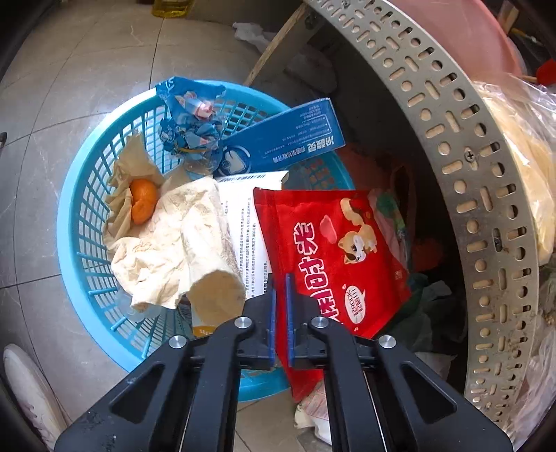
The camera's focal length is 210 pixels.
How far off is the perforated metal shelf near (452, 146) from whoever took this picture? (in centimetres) 9.7
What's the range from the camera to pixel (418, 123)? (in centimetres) 11.7
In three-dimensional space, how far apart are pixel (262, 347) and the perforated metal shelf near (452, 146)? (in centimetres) 15.0
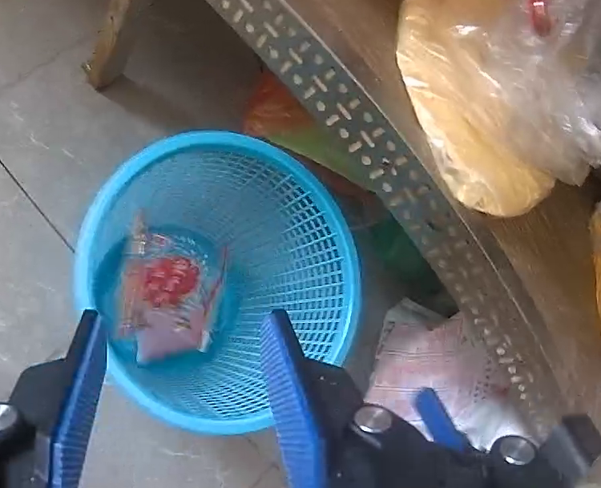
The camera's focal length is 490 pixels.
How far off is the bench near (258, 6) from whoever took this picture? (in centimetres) 29.5
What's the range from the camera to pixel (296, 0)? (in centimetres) 28.3
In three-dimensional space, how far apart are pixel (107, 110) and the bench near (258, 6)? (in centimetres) 35.0
